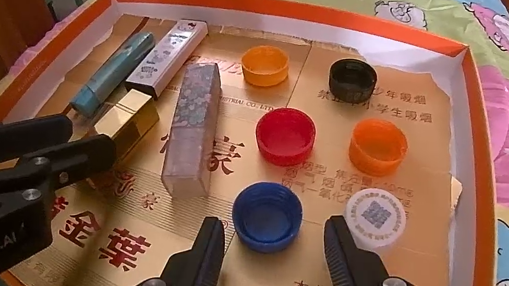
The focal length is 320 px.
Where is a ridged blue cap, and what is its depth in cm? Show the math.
Position in the image: (267, 216)
Endpoints: (267, 182), (267, 253)
Apparent span = 253 − 182 = 71 px
Physical span ≈ 3.1 cm
Distance from the camera = focal length × physical span / apparent span = 320 × 3.1 / 71 = 14.0 cm
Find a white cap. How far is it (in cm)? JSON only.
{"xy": [377, 216], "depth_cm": 13.4}
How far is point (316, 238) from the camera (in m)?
0.14
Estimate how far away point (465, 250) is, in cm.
12.5
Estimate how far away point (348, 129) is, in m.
0.18
